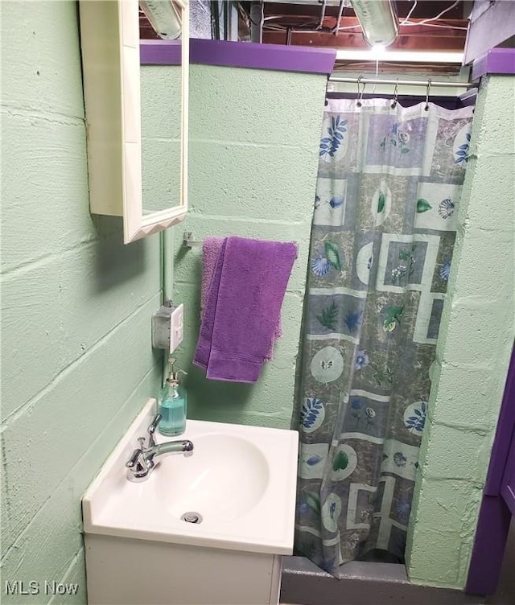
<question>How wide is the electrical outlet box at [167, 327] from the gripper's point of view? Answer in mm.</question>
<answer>79 mm</answer>
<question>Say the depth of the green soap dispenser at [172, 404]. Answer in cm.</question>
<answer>169.9 cm</answer>
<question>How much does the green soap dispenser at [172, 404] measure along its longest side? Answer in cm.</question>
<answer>19.6 cm</answer>
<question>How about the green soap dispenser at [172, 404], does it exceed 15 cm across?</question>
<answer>no</answer>
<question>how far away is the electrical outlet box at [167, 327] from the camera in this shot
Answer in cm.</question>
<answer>168.8 cm</answer>
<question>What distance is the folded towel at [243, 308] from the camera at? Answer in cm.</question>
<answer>178.0 cm</answer>
